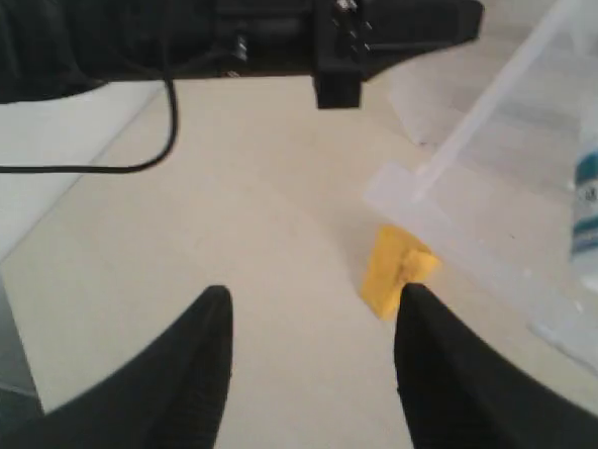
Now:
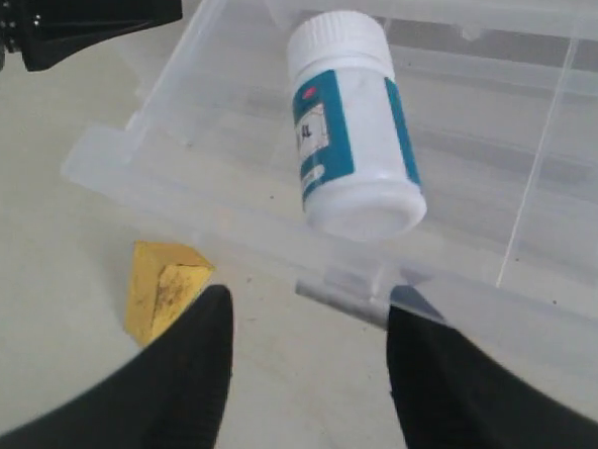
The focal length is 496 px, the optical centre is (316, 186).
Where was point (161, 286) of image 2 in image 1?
[402, 265]
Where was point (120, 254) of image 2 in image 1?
[355, 231]
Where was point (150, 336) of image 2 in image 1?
[386, 307]
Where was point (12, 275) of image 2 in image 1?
[264, 236]
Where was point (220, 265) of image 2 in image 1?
[450, 255]
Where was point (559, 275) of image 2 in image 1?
out of view
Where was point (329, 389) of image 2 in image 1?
[566, 391]
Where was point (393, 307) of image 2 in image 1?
on the gripper
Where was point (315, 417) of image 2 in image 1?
hidden
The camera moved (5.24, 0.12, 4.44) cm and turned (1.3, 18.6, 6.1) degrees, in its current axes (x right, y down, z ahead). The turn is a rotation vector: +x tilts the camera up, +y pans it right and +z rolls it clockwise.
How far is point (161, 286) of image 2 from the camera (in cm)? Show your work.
In image 1: (402, 265)
Lens distortion: small
Corrected for the turn = (402, 265) rotated by (-1.3, -18.6, -6.1) degrees = (248, 275)
Shift in x = 248 - 161 = 87 px
Pixels from centre = 248 - 316 = -68 px
Depth = (focal length * move right - pixels from centre * move ahead) / shift = (496 * 5.24 - (-68) * 4.44) / 87 = (2599.04 - (-301.92)) / 87 = 2900.96 / 87 = 33.3 cm
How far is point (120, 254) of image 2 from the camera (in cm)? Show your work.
In image 1: (355, 231)
Lens distortion: small
Corrected for the turn = (355, 231) rotated by (-1.3, -18.6, -6.1) degrees = (197, 248)
Shift in x = 197 - 120 = 77 px
Pixels from centre = 197 - 316 = -119 px
Depth = (focal length * move right - pixels from centre * move ahead) / shift = (496 * 5.24 - (-119) * 4.44) / 77 = (2599.04 - (-528.36)) / 77 = 3127.4 / 77 = 40.6 cm
